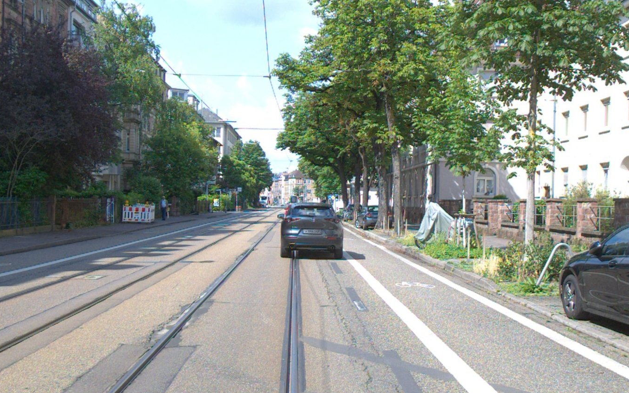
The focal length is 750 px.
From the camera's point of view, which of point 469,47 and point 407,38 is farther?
point 407,38

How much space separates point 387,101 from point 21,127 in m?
16.4

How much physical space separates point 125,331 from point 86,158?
79.5 ft

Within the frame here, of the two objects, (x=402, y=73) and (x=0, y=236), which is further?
(x=402, y=73)

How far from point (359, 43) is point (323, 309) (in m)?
26.2

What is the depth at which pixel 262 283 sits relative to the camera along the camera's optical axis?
14.5 metres

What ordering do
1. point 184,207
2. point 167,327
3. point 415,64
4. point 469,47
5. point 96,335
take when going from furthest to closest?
1. point 184,207
2. point 415,64
3. point 469,47
4. point 167,327
5. point 96,335

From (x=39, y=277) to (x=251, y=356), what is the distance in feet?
29.4

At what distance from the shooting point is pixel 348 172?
7186 centimetres

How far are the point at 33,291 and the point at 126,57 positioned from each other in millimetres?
39837

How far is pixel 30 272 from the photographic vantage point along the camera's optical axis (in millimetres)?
16295

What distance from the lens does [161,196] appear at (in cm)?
6436

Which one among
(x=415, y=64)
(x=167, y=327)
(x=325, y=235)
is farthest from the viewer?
(x=415, y=64)

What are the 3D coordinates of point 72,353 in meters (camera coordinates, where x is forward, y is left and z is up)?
(7.53, 2.43, -1.50)

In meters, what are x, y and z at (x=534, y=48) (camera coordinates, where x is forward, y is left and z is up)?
(15.47, -4.50, 2.88)

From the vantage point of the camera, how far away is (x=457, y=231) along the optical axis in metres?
22.7

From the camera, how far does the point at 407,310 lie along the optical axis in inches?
439

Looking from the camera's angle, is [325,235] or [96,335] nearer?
[96,335]

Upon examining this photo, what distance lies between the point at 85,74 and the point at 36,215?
6132mm

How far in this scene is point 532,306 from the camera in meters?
12.4

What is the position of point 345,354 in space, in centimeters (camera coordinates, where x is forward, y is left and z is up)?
(773, -32, -155)

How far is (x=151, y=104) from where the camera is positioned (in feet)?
163

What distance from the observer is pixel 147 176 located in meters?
70.8
